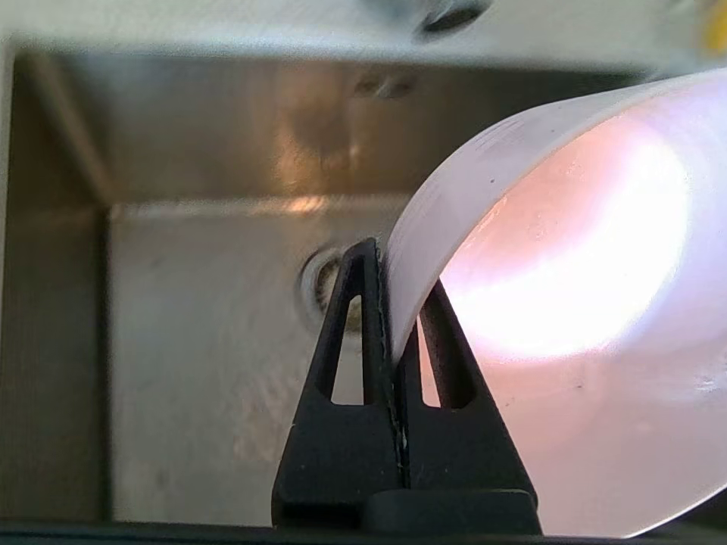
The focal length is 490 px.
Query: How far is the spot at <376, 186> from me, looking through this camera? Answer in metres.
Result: approx. 0.530 metres
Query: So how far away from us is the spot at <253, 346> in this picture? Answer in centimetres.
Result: approx. 46.8 centimetres
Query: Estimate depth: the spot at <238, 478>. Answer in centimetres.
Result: approx. 42.6 centimetres
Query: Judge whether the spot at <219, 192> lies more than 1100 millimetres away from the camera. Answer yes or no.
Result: no
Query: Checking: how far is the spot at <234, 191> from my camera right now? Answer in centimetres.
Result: approx. 49.0 centimetres
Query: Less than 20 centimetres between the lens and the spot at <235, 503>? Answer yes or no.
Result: no
